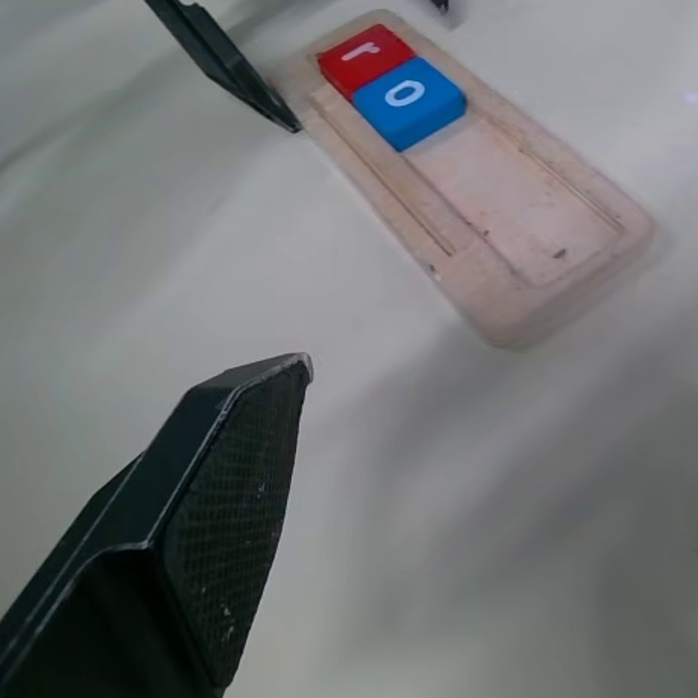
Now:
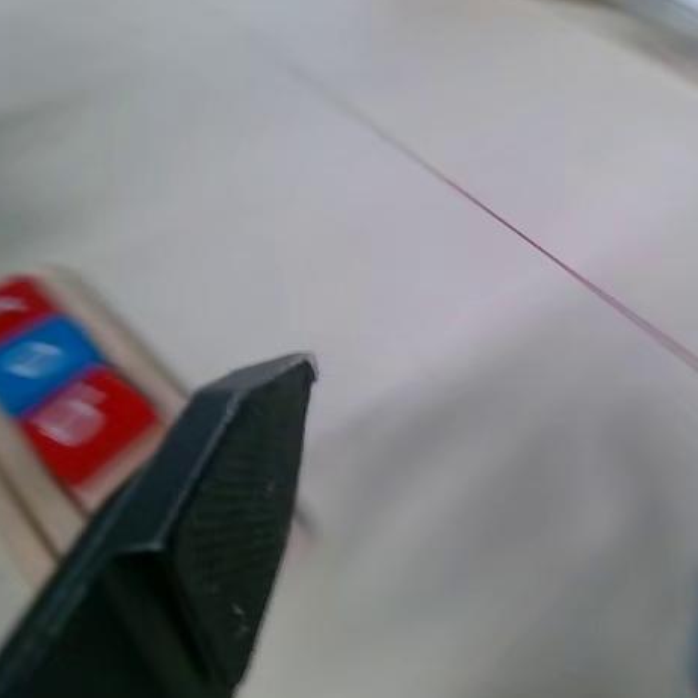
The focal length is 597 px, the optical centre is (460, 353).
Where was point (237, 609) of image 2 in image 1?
on the gripper
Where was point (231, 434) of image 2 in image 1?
on the gripper
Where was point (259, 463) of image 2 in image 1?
on the gripper
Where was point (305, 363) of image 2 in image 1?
on the gripper
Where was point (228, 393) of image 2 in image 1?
on the gripper
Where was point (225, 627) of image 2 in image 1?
on the gripper
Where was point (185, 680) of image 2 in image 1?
on the gripper
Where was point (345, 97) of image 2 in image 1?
out of view
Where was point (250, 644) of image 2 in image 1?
on the gripper
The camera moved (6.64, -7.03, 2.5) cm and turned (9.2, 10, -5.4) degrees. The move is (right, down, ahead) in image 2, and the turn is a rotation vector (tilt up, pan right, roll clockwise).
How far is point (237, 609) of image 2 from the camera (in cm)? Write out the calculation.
Same point in image 1: it moves with the camera, so can't triangulate
Estimated depth ~ 6.9 cm
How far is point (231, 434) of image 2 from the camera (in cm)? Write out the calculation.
Same point in image 1: it moves with the camera, so can't triangulate
Estimated depth ~ 6.9 cm
